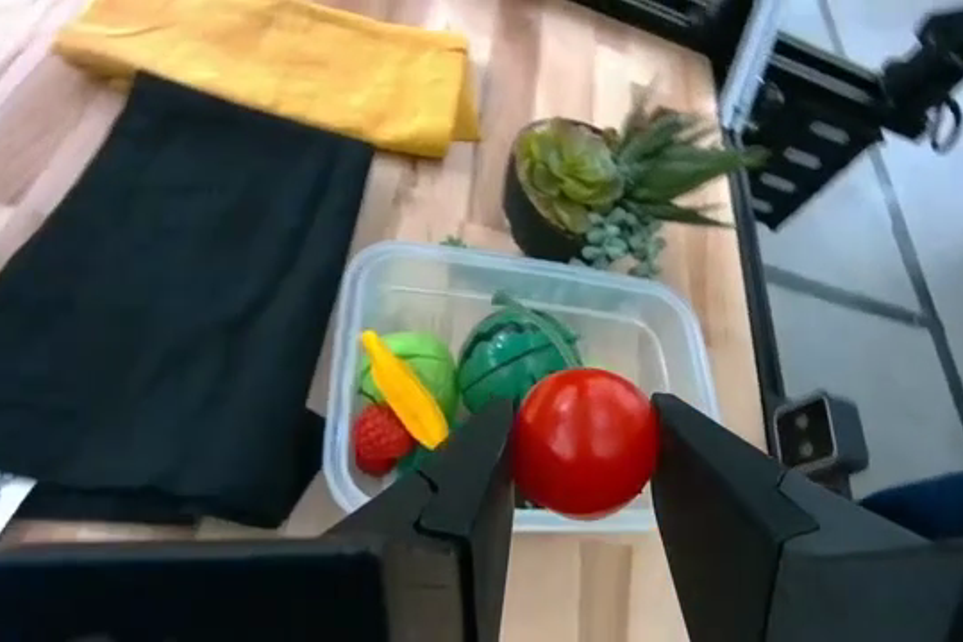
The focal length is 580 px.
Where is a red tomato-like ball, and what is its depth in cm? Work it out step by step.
Position in the image: (588, 439)
Opposite edges: (586, 369), (586, 517)
Apparent size = 517 − 369 = 148 px
Physical size ≈ 2.4 cm
Depth = focal length × physical size / apparent size = 580 × 2.4 / 148 = 9.4 cm
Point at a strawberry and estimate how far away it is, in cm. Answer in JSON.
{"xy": [381, 439], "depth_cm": 25.5}
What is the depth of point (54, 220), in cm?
28.8
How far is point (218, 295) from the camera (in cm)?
29.5
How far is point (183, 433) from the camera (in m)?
0.257
